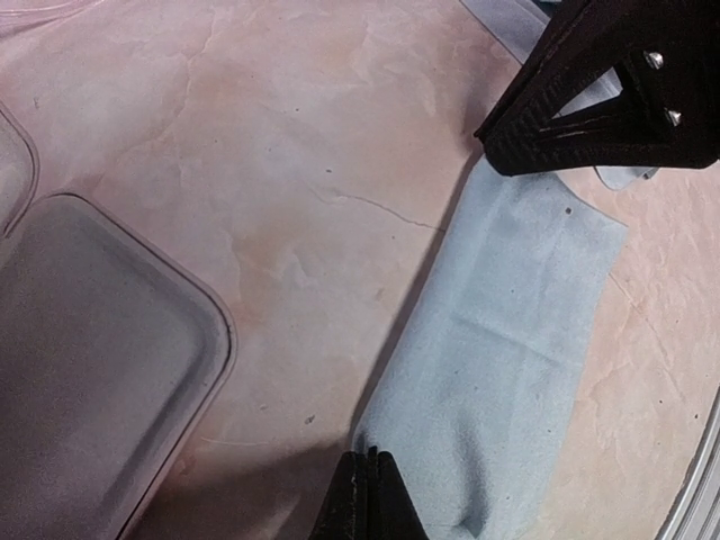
Okay, point x=657, y=24 versus point x=556, y=381: which one's closer to the camera? -> point x=657, y=24
Okay, point x=476, y=32 versus point x=107, y=151: which one's closer to the camera? -> point x=107, y=151
So how far away from us is point x=308, y=146 in this picture? Use cm. -> 11.7
Camera-to-point x=54, y=170 range? Use cm. -> 9.4
How far back from the lens is point x=172, y=51? Use cm. -> 11.3
What is the true 3D distance from point x=476, y=32 to point x=556, y=381? Use cm. -> 15.0
